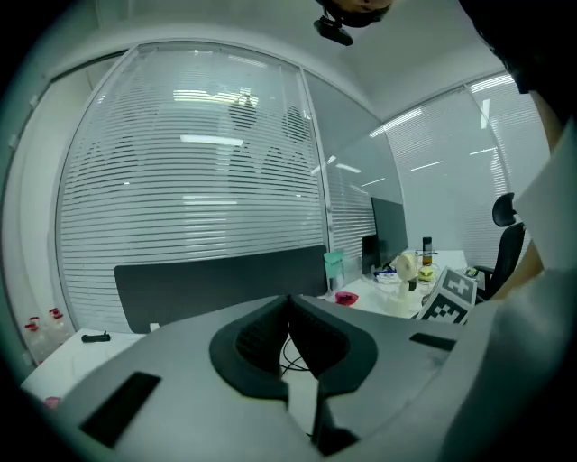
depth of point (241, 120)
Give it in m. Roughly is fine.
approx. 0.52 m
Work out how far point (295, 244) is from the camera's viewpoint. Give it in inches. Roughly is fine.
approx. 25 in
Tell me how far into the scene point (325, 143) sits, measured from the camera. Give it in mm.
approx. 763 mm
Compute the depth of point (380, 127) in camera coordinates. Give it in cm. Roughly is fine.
approx. 129 cm
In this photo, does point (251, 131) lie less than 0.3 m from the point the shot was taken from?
no
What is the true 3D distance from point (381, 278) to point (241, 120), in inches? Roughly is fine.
approx. 44 in
